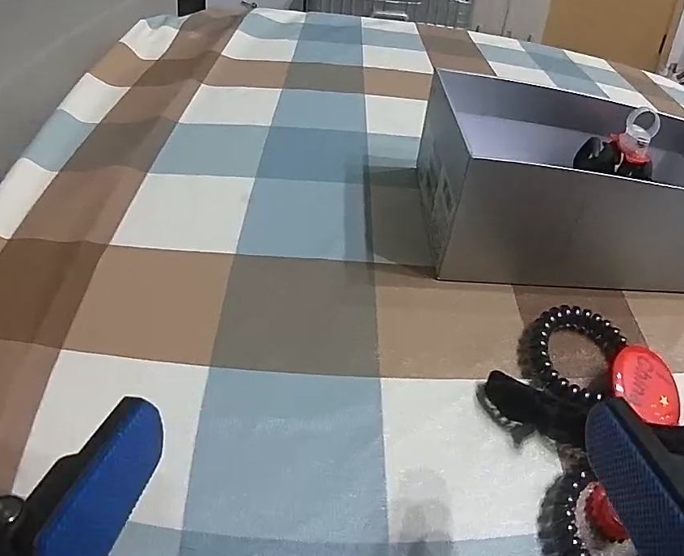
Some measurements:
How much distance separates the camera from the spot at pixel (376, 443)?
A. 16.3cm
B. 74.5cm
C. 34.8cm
A.
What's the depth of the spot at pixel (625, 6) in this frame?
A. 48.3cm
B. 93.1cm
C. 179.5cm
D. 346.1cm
C.
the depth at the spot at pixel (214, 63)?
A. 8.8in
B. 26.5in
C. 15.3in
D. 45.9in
C.
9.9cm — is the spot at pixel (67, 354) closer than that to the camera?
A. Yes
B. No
B.
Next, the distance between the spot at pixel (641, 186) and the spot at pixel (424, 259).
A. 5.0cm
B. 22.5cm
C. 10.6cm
C.
